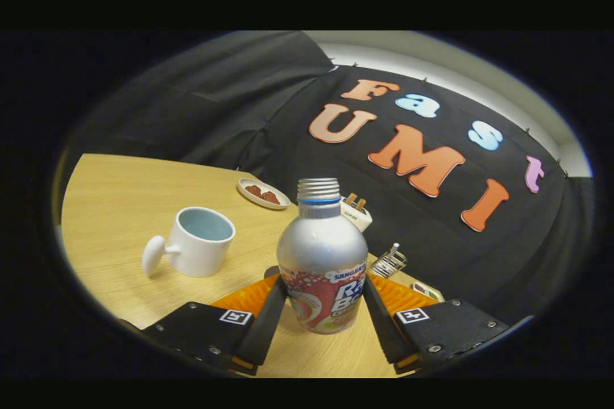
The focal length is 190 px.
**Before I do anything, I need to know how wide the bottle is. Give it in millimeters. Answer in a sentence.**
Width-wise, the bottle comes in at 59 mm.

**Which is the more faraway one, the bottle or the small dish? Answer in a sentence.**
Of the bottle and the small dish, the more remote from the camera is the small dish.

**What's the length of the vector from the white cup @ (195, 241) to the small dish @ (263, 193) in millimeters? Answer in a sentence.**
The 3D distance between the white cup and the small dish comes to 525 mm.

**Taking depth into account, what's the distance between the bottle @ (323, 255) and the small white box @ (356, 213) in millimeters? Answer in a sentence.**
As the crow flies, the bottle to the small white box is 405 mm.

**Which sits in front relative to the camera, the small white box or the white cup? Answer in a sentence.**
Between the small white box and the white cup, the one more in the foreground is the white cup.

